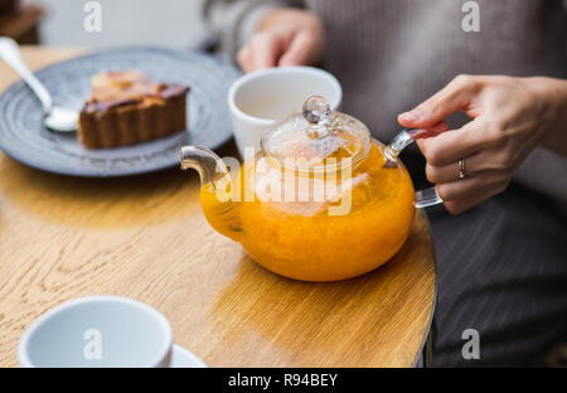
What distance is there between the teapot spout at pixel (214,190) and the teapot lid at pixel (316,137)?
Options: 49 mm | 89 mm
89 mm
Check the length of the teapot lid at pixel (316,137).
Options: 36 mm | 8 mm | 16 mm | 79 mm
79 mm
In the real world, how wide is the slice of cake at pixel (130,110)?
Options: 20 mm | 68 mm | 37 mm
68 mm
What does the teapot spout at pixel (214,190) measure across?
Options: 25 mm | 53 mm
25 mm
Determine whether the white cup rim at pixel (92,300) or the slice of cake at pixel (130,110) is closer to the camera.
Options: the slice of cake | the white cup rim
the white cup rim
